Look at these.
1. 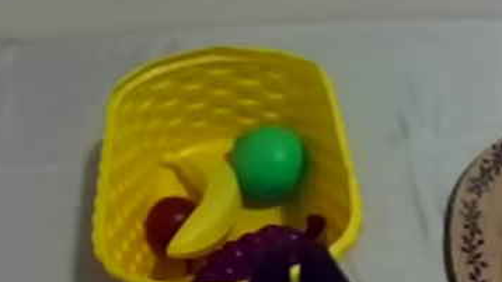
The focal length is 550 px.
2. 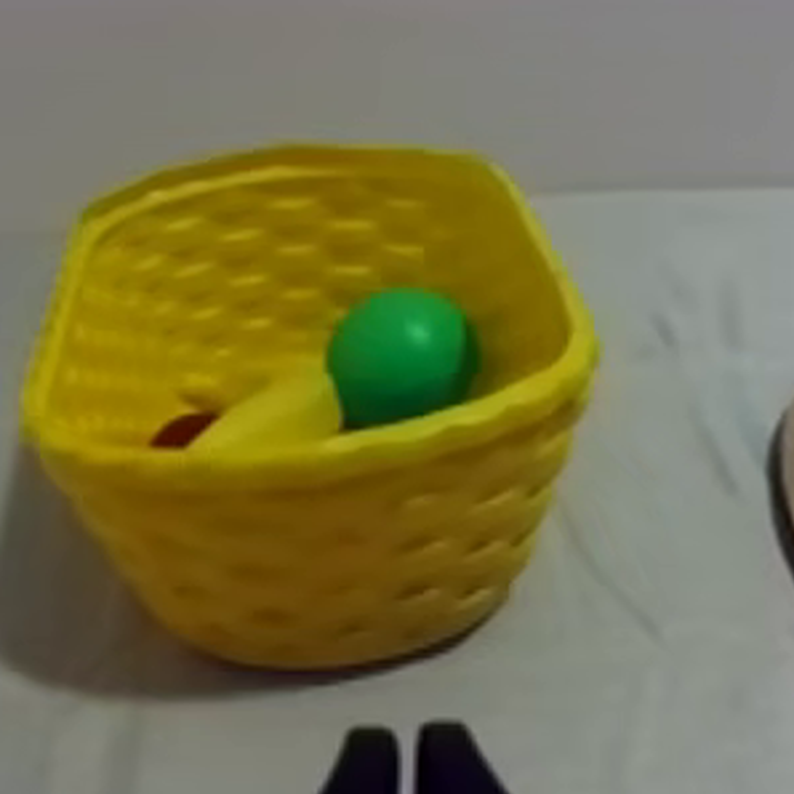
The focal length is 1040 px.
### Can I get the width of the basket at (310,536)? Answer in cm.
about 17.4 centimeters

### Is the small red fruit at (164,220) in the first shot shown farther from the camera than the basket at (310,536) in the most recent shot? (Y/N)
Y

